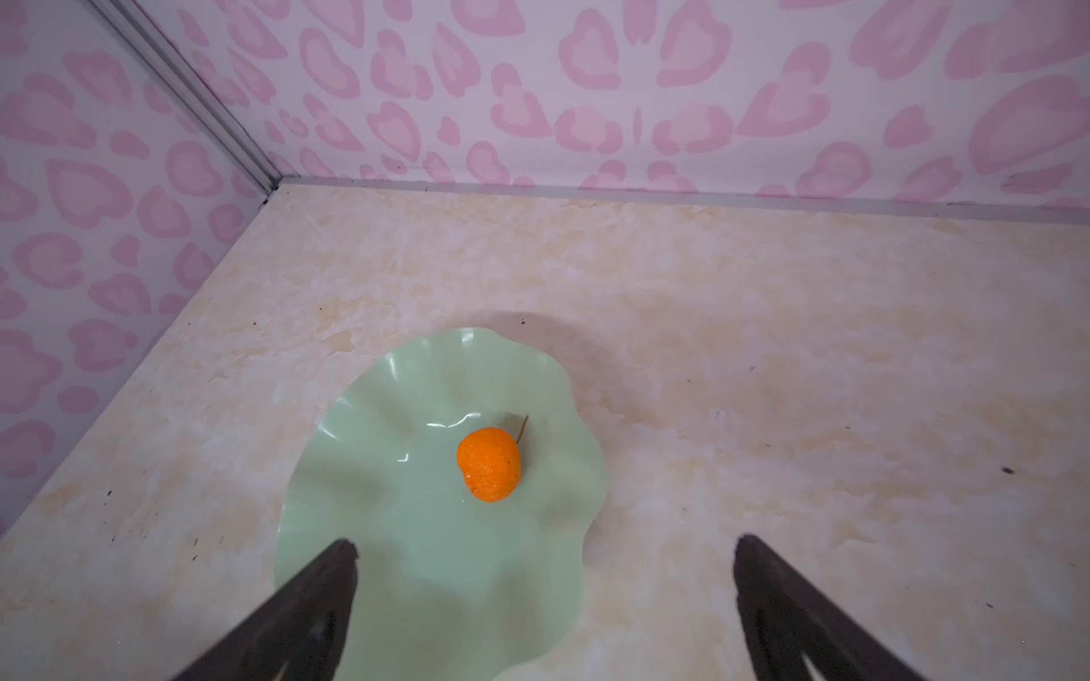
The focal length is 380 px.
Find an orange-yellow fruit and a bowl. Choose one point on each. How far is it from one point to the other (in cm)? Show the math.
Orange-yellow fruit: pixel (490, 462), depth ~ 26.4 cm
Bowl: pixel (471, 571), depth ~ 27.6 cm
Difference in the image plane ~ 7.9 cm
Depth difference = 27.6 - 26.4 = 1.2 cm
Straight-line distance = sqrt(difference in the image plane**2 + depth difference**2) = sqrt(7.9**2 + 1.2**2) = 8.0 cm
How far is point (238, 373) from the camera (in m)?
0.421
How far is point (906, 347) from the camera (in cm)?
29.3
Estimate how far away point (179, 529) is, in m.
0.345
